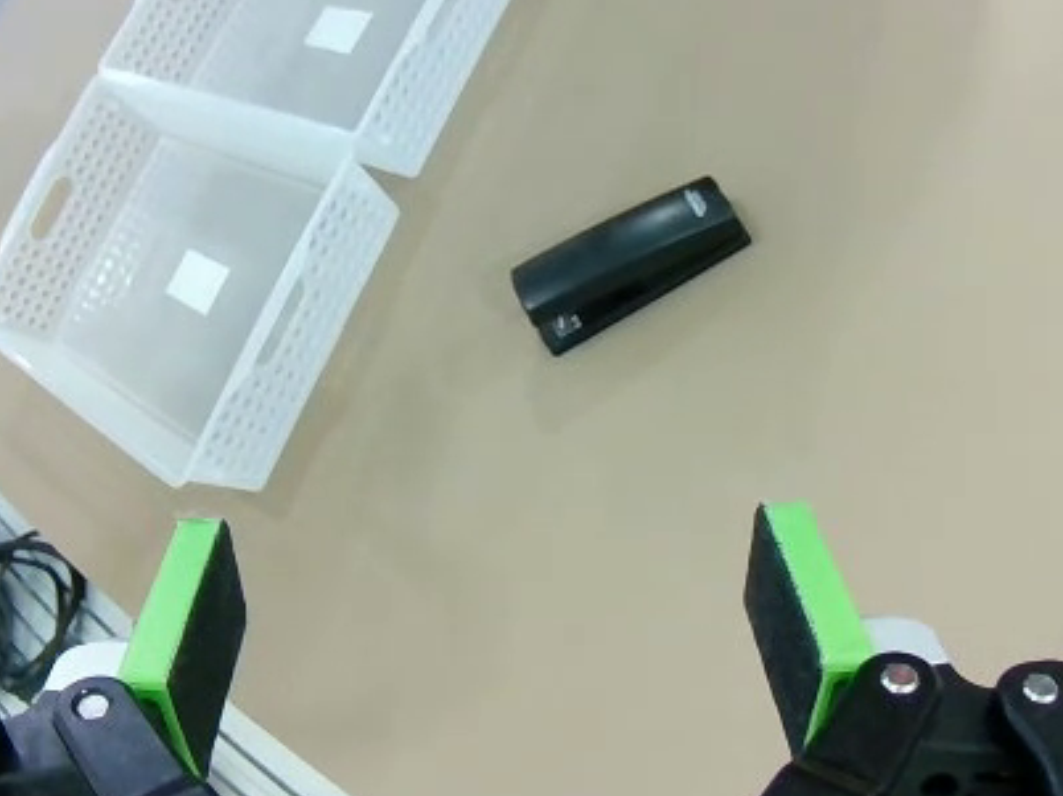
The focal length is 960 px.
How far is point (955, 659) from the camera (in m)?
0.35
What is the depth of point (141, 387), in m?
0.64
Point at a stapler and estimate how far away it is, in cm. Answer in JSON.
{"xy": [630, 268], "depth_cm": 45.8}
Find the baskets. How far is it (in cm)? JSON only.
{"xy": [297, 326], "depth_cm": 53.1}
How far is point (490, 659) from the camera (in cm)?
45.2
